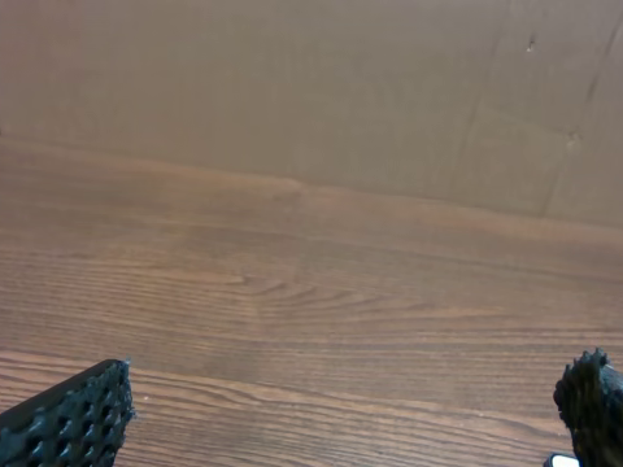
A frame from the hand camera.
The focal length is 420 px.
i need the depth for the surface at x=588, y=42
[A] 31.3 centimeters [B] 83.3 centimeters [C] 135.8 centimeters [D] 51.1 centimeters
D
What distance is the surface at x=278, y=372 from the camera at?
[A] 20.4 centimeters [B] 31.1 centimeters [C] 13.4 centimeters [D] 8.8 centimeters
B
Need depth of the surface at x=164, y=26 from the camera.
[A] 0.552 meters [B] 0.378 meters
A
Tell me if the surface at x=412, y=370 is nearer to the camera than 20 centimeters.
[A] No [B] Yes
A
